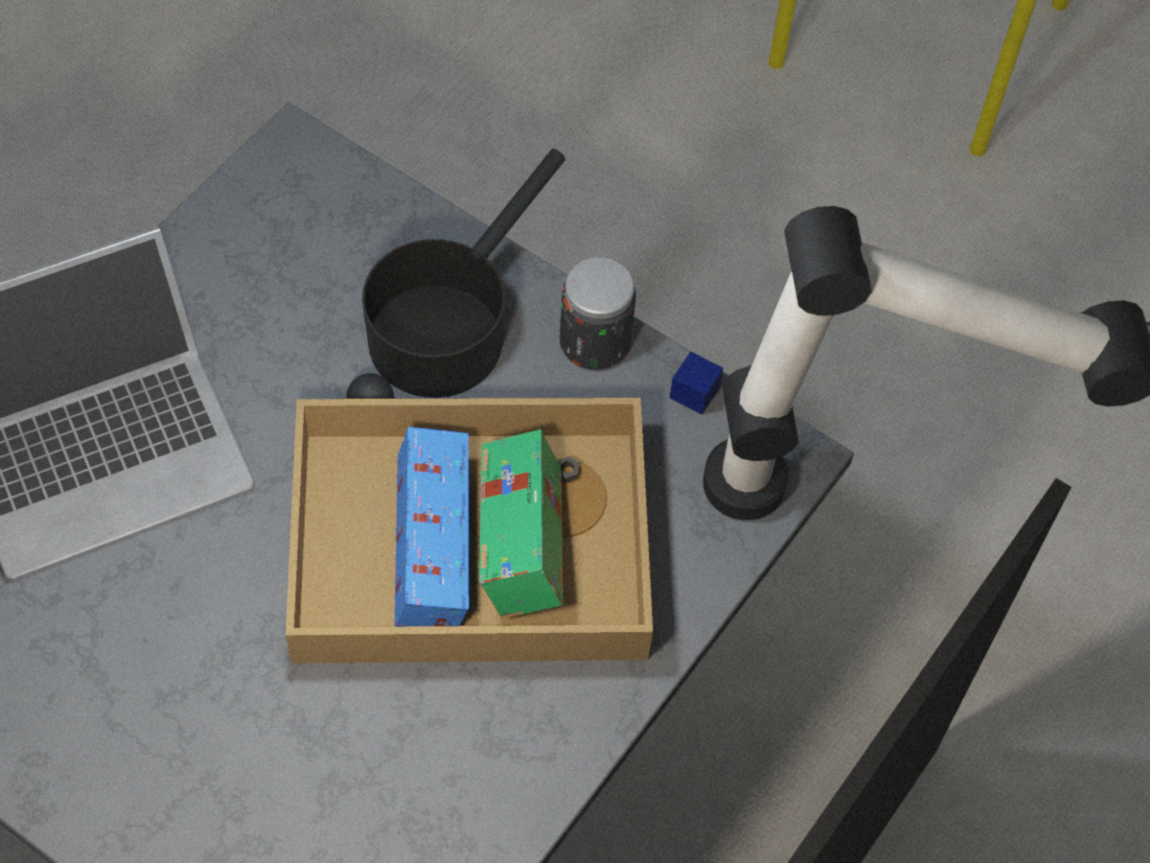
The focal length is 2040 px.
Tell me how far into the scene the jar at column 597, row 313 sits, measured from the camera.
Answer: 2.39m
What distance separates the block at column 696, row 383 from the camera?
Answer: 2.44m
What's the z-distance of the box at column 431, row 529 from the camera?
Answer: 2.29m
